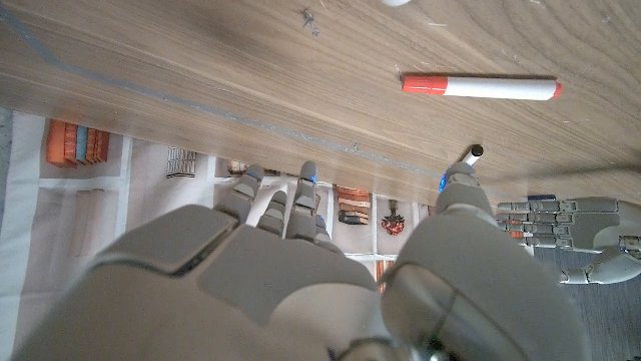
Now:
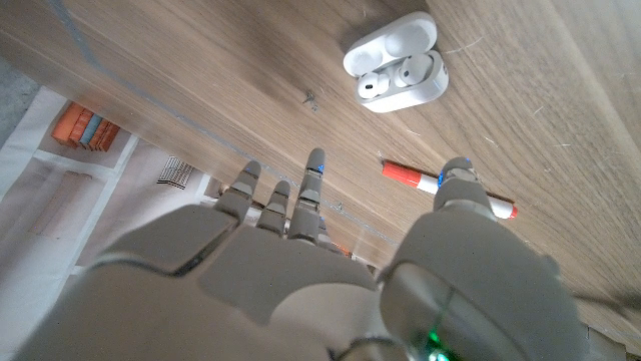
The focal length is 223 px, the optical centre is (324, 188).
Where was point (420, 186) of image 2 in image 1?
[447, 91]
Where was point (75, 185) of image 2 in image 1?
[91, 202]
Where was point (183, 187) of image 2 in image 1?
[193, 174]
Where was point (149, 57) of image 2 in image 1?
[112, 31]
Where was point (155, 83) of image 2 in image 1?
[129, 65]
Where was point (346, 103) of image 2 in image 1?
[352, 11]
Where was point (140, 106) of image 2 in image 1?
[122, 100]
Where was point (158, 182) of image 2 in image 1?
[167, 176]
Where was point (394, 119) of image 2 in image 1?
[413, 14]
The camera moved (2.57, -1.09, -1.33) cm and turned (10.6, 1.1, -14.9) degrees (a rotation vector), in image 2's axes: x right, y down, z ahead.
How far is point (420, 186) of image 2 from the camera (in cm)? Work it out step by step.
In image 1: (447, 91)
Lens distortion: small, but non-square pixels can throw off triangulation
Depth by eye: about 24.8 cm
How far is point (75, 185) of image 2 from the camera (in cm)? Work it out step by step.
In image 1: (91, 202)
Lens distortion: small
Without the rotation = (91, 202) rotated by (-10.6, -1.1, 14.9) degrees = (80, 181)
Parallax in x = 80 - 75 = 5 px, too small to triangulate
Depth by eye: about 48.7 cm
